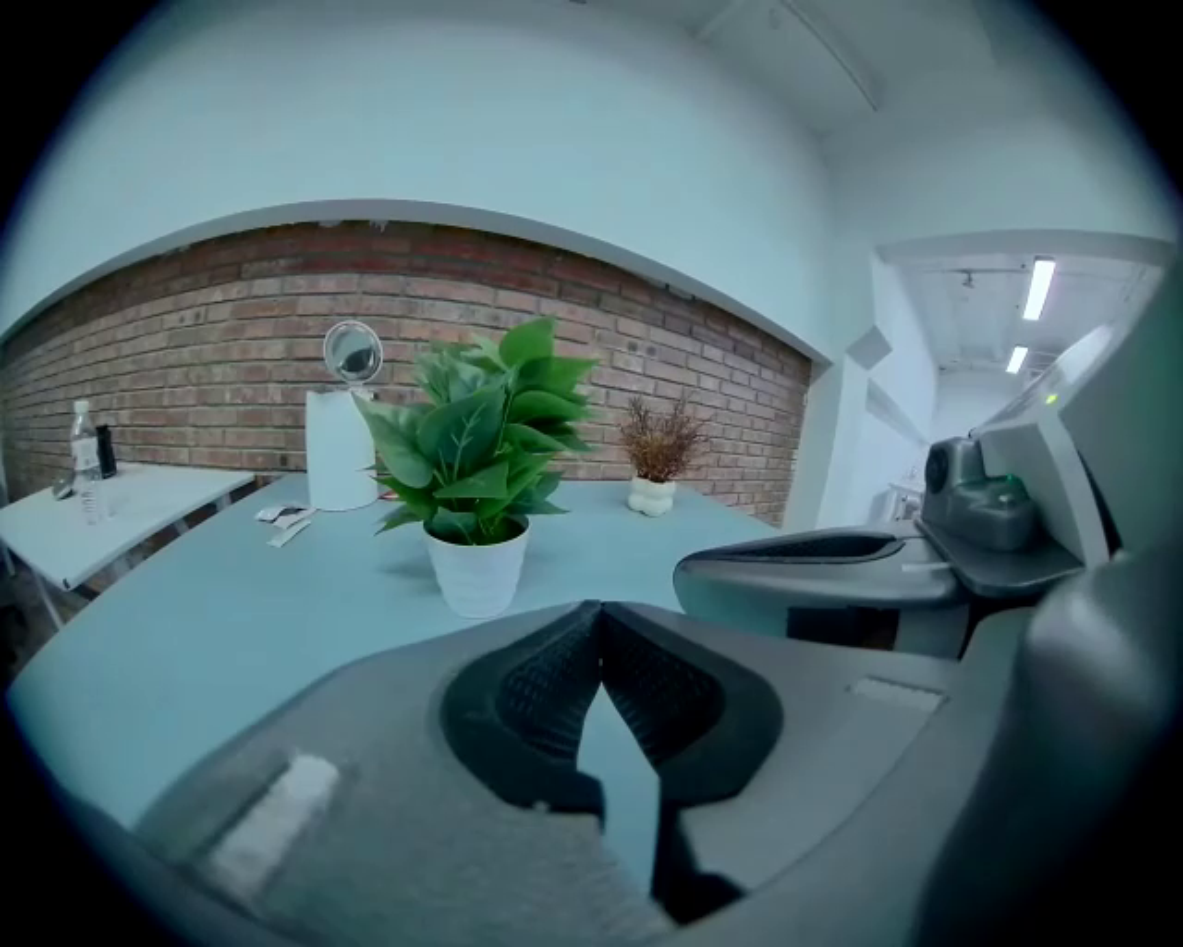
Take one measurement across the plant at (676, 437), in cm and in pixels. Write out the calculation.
Actual span ≈ 18.2 cm
Opposite edges: (624, 441), (705, 435)
Apparent span = √((705 - 624)² + (441 - 435)²) = 81 px
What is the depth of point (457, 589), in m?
0.233
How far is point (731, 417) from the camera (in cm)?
103.7
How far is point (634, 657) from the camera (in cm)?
8.2
